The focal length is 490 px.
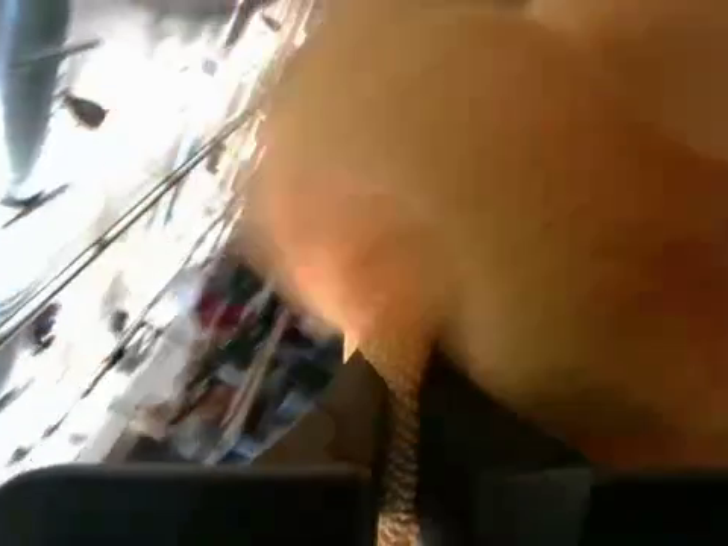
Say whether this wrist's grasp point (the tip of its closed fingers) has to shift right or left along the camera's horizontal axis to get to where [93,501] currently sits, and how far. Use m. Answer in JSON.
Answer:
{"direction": "left", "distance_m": 0.027}

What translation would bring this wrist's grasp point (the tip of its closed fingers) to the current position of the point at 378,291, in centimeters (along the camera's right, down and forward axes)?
(-0.5, -1.7, -2.0)

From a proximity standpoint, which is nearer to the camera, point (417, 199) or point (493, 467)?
point (493, 467)

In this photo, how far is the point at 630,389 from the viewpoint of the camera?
0.086m

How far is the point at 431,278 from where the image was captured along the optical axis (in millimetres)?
86

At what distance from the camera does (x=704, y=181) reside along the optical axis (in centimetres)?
8.8

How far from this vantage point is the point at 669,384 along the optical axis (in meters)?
0.088

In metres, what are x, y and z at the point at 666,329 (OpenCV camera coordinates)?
(0.054, 0.010, 0.089)

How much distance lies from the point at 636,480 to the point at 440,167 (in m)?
0.059

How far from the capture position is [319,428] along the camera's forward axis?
2.59 inches

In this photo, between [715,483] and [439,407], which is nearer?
[715,483]

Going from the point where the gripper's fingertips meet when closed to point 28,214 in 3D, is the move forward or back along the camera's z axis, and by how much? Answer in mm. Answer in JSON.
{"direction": "forward", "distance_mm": 2746}

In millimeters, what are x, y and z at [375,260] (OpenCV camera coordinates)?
(2, -2, 89)

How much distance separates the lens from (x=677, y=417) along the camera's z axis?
0.289 ft

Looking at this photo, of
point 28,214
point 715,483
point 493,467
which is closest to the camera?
point 715,483

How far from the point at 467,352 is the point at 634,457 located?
0.037 metres

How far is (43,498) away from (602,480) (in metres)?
0.041

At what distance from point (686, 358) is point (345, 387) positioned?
0.062 meters

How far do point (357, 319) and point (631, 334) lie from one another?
0.159 feet

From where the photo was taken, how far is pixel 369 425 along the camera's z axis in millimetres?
68

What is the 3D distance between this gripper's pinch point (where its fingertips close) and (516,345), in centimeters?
3.3

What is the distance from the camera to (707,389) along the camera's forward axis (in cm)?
8.9

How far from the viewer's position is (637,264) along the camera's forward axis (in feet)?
0.289

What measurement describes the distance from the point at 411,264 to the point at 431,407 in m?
0.025

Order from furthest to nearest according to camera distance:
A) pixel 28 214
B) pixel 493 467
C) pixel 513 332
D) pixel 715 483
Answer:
pixel 28 214, pixel 513 332, pixel 493 467, pixel 715 483

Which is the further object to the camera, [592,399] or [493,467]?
[592,399]

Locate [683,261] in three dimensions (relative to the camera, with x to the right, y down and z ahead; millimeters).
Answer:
(57, -2, 89)
